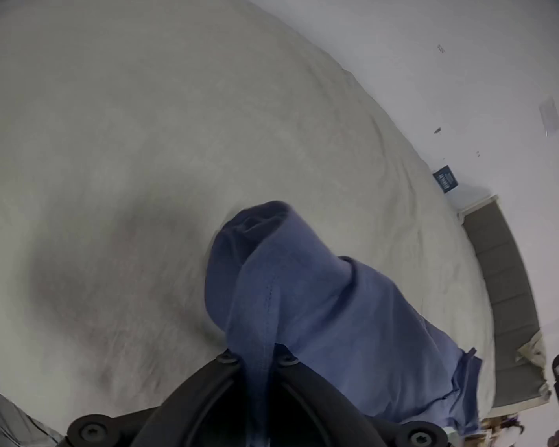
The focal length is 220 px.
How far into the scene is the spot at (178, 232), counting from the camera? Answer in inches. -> 5 inches
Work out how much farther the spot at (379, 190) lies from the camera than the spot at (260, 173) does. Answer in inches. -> 6 inches
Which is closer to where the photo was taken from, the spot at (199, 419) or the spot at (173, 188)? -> the spot at (199, 419)
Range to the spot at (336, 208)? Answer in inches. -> 9 inches
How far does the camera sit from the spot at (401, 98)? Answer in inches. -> 35 inches
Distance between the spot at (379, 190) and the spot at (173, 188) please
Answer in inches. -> 12 inches
